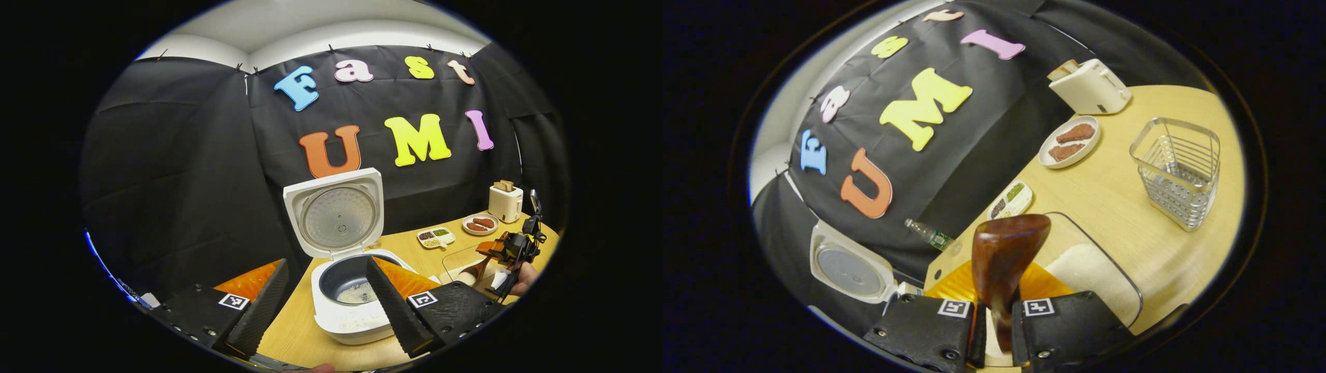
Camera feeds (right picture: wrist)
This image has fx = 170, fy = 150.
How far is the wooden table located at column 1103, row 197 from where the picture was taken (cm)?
24.7 centimeters
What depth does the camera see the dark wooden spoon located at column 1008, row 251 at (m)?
0.058 meters
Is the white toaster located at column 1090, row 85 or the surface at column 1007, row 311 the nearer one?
The surface at column 1007, row 311
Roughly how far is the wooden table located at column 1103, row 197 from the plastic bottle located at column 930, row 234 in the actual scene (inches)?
20.6 inches
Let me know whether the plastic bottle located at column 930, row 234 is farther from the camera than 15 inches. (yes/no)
Yes
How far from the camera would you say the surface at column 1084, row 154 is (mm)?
346 millimeters
